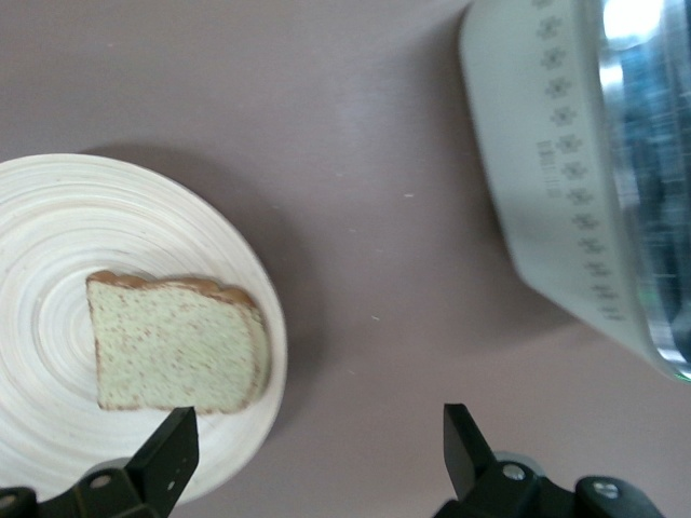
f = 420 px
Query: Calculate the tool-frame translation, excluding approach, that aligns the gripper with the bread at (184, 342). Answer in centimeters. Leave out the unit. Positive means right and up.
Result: [-12.0, -2.7]
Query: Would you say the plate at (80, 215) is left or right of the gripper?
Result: left
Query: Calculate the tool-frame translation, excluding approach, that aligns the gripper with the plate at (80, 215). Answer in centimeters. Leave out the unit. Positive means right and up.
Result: [-19.9, 7.6]
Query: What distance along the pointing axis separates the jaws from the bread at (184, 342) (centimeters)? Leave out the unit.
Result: 17.2
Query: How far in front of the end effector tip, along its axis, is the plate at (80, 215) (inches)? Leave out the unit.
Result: 6.9
